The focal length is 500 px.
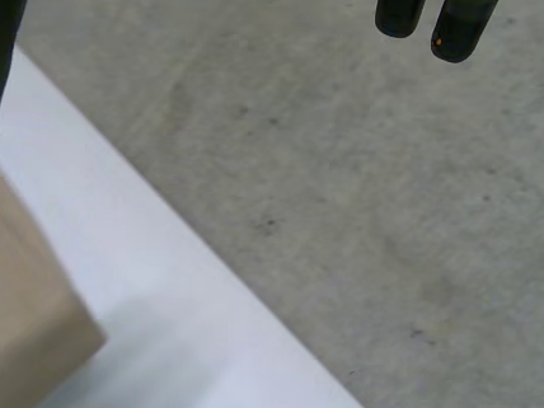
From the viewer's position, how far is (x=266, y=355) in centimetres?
52.5

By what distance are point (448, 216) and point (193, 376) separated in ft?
1.008

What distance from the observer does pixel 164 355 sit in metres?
0.410

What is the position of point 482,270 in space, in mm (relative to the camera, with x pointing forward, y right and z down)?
(539, 219, 68)

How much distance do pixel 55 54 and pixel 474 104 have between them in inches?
20.81

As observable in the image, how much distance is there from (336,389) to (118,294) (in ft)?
0.929

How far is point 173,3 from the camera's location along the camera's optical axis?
1.953 feet

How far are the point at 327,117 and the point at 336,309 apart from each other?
22.0 centimetres

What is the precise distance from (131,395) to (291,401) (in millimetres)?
190

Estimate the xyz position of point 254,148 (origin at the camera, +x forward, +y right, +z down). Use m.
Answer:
(0.591, -0.021, -0.067)

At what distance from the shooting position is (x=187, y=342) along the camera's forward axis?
446 millimetres

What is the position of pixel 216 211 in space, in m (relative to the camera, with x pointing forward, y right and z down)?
(0.616, -0.068, 0.009)

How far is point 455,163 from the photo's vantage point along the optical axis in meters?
0.531

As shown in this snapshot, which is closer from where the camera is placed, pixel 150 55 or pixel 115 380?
pixel 115 380

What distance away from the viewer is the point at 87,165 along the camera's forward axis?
1.807 ft

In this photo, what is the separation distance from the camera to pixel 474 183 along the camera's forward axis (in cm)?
52.9

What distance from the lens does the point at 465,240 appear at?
1.771 ft

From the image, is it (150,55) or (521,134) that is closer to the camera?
(521,134)

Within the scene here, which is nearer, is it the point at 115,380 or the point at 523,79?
the point at 115,380

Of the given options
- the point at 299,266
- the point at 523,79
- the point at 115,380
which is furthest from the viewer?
the point at 299,266

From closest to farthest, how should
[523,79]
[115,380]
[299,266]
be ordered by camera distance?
[115,380]
[523,79]
[299,266]

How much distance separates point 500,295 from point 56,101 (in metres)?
0.567

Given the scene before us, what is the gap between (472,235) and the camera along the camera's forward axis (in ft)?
1.763
